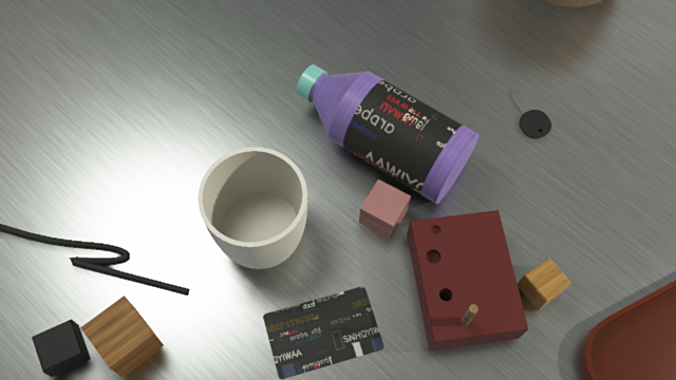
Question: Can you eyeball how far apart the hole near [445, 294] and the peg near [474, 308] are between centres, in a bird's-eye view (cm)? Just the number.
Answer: 2.5

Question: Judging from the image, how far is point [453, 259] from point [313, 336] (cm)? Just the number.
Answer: 12.7

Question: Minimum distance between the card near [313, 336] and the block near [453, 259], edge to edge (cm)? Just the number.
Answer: 3.5

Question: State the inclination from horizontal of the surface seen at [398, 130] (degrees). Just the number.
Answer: 22

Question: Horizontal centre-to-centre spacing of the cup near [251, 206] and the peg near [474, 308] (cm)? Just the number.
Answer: 18.3

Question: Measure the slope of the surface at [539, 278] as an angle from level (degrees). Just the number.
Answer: 0

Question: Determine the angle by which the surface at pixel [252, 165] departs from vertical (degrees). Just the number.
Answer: 2

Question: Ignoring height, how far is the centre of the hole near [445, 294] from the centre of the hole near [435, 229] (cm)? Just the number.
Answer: 5.4

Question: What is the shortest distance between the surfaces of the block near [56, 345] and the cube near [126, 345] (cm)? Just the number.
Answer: 0.7

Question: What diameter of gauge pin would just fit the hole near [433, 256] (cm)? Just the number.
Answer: 1.2

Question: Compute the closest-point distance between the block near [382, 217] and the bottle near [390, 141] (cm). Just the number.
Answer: 0.8

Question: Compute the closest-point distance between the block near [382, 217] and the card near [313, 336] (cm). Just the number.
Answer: 4.8

